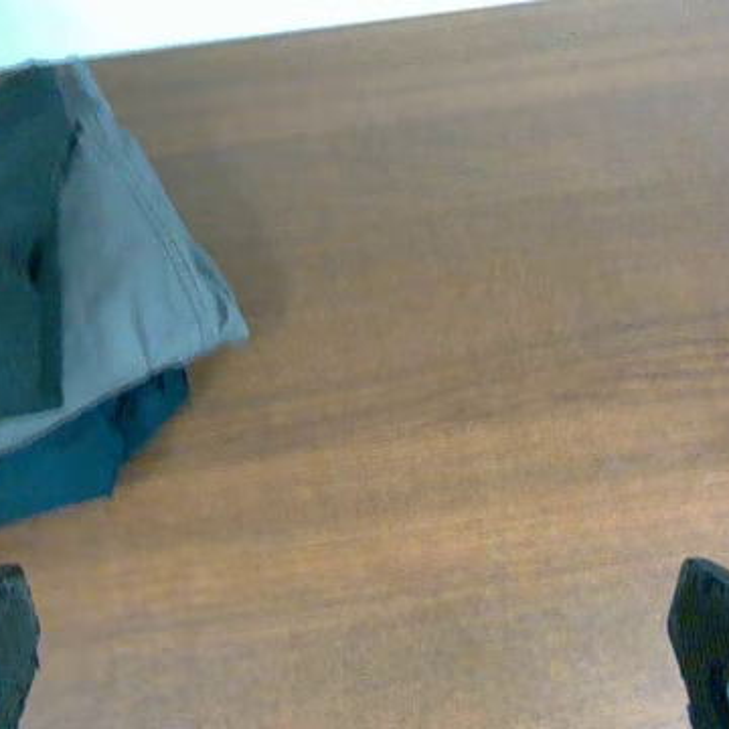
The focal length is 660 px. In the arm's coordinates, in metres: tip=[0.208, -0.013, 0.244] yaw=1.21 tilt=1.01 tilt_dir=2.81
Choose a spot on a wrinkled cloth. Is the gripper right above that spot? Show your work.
Wrinkled cloth: at (150, 310)
Where the gripper would land: (381, 720)
Offset right in the image ≈ -0.120 m
Offset up in the image ≈ 0.189 m
Image right, in the arm's axes = (cos(yaw), sin(yaw)) = (cos(1.21), sin(1.21)) = (0.353, 0.936)
Image up, in the arm's axes = (-sin(yaw), cos(yaw)) = (-0.936, 0.353)
Move = offset right · image right + offset up · image up = -0.120 · (0.353, 0.936) + 0.189 · (-0.936, 0.353) = (-0.219, -0.046) m
New position = tip + move = (0.208, -0.013) + (-0.219, -0.046) = (-0.011, -0.059) m
Distance to move = √((-0.219)² + (-0.046)²) = 0.224 m
Lined up (within 0.02 m)? 0.224 ≥ 0.02, so no
